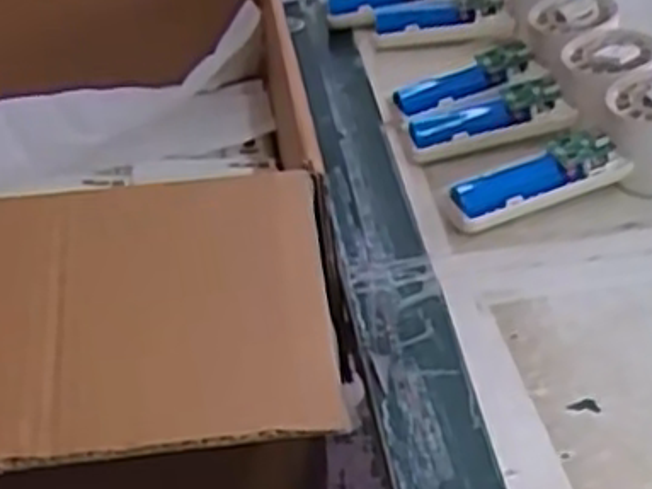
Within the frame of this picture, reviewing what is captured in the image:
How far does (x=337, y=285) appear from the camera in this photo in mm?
548

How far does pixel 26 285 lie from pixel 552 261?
0.274m

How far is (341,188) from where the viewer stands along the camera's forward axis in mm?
621

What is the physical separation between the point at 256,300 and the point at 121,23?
1.300 feet

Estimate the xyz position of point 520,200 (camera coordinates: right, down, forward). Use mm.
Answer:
(107, -24, 572)

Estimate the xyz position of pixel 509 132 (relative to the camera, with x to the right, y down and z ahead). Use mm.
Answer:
(111, -67, 631)

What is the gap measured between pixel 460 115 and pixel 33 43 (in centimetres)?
34.4

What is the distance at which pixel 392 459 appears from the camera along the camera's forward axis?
0.448 metres

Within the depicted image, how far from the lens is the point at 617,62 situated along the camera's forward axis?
0.610 meters

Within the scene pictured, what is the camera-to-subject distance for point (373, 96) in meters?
0.711

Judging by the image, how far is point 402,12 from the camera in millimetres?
765

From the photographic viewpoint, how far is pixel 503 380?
19.13 inches

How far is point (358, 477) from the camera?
1371mm

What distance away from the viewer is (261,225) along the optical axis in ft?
1.581

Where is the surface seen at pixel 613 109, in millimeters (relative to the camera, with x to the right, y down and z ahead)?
(159, -74, 581)

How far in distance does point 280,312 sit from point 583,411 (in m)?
0.144

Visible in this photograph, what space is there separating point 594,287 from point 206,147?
308 mm
